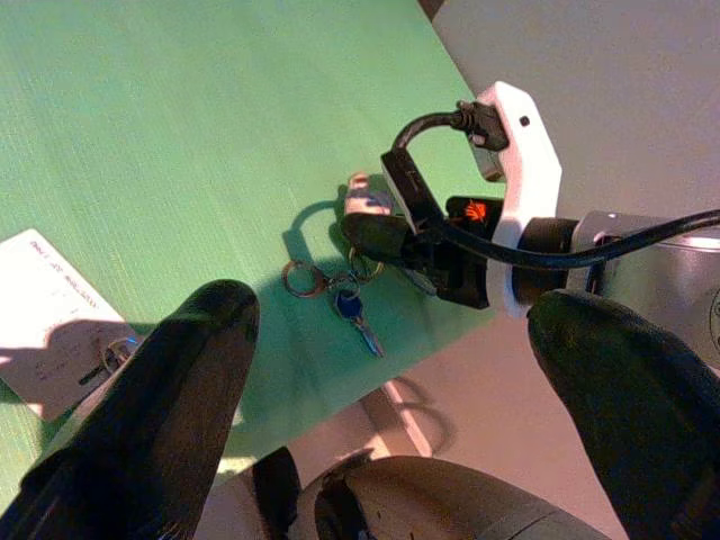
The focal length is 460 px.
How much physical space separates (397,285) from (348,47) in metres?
0.195

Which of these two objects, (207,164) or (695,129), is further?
(695,129)

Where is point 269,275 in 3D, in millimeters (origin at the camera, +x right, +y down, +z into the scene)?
(-49, 2, 240)

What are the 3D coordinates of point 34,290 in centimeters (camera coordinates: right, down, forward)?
(-13.3, 0.8, 18.3)

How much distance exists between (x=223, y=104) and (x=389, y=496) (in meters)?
0.304

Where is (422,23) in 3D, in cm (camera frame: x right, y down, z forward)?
(5.4, -22.6, 41.1)

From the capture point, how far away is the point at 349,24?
1.182 feet

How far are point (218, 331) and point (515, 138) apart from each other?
0.169m

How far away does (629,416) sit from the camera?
72 millimetres

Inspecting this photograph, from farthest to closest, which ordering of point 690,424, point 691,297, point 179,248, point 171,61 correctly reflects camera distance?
point 171,61, point 179,248, point 691,297, point 690,424

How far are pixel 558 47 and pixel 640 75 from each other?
0.066 metres

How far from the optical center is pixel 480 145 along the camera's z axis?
8.16 inches

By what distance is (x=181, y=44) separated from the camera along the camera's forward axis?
27.4 centimetres

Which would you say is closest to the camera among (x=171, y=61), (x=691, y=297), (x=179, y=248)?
(x=691, y=297)

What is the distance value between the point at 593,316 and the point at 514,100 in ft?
0.488

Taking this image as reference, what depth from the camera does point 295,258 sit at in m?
0.251

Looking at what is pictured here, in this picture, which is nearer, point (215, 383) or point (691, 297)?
point (215, 383)

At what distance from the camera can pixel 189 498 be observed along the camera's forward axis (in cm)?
7.0

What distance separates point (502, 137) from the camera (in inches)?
8.00

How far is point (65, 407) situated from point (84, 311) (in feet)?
0.129

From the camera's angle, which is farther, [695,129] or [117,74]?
[695,129]

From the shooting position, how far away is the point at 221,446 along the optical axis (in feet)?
0.273

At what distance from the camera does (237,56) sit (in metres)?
0.291
